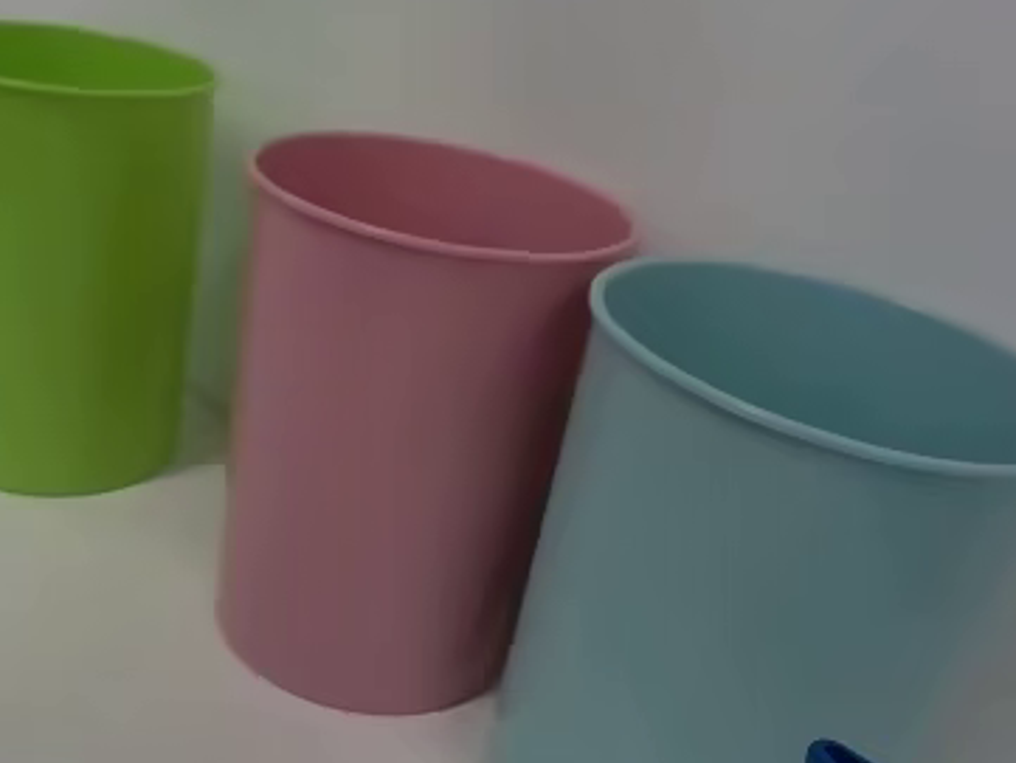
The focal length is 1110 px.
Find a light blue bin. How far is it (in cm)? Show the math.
Pixel: (758, 634)
Edges: (532, 577), (968, 678)
Apparent span = sqrt((968 - 532)**2 + (678 - 577)**2) = 448 px
True span ~ 14.6 cm
Distance = focal length * true span / apparent span = 1110 * 14.6 / 448 = 36.2 cm
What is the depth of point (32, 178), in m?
0.517
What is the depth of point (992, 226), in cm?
39.9
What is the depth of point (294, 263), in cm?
41.5
